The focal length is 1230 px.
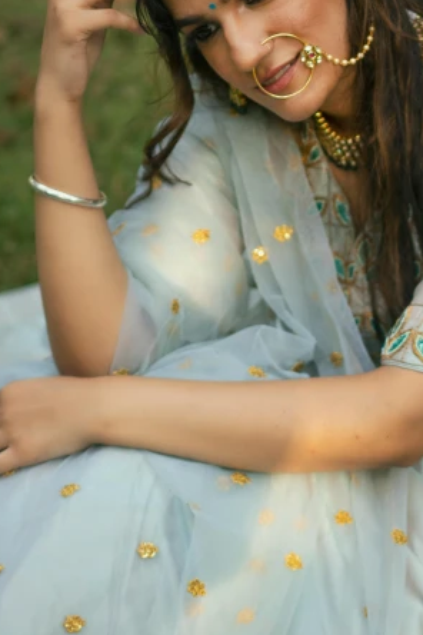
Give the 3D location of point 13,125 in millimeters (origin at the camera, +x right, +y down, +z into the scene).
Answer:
(-734, -713, 4598)

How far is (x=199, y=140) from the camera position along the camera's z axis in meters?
2.57

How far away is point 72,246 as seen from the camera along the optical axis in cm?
238

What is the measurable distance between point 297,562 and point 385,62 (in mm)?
910

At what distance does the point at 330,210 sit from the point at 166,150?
358 millimetres

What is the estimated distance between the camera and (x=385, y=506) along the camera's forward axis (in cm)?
217

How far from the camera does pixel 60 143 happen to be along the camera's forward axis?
2.40 m

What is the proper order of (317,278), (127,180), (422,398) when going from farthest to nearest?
1. (127,180)
2. (317,278)
3. (422,398)

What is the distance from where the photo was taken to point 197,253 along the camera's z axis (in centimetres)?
249

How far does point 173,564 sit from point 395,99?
932 mm

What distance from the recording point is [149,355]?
7.91 feet

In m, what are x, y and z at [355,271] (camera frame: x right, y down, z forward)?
(0.29, -0.09, 2.49)

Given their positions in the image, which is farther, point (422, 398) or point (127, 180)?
point (127, 180)

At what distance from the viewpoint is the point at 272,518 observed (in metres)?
2.07

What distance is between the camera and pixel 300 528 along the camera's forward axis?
6.81ft

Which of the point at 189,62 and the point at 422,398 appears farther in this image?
the point at 189,62

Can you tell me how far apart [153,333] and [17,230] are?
172 centimetres

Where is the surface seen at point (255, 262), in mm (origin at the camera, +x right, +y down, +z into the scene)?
(89, -112, 2496)

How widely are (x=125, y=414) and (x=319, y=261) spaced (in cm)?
56

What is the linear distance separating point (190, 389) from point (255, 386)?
0.37 feet

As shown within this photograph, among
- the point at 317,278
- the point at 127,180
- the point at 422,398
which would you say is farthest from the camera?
the point at 127,180

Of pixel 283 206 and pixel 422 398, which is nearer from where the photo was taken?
pixel 422 398

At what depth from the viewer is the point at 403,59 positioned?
2.25 meters
